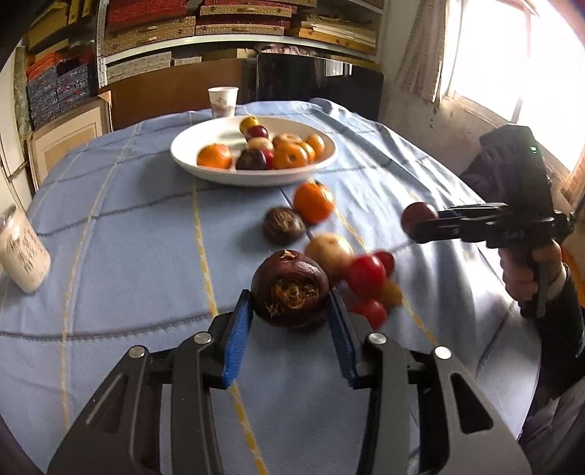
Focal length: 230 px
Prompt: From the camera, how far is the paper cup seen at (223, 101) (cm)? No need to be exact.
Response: The depth is 43 cm.

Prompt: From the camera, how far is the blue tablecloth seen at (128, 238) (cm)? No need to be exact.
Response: The depth is 20 cm.

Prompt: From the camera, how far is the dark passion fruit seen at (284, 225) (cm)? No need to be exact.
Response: The depth is 21 cm.

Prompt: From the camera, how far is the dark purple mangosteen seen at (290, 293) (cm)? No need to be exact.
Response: The depth is 11 cm.

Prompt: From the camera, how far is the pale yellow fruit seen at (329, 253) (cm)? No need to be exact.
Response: The depth is 17 cm.

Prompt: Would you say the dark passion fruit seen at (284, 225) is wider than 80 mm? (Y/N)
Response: N

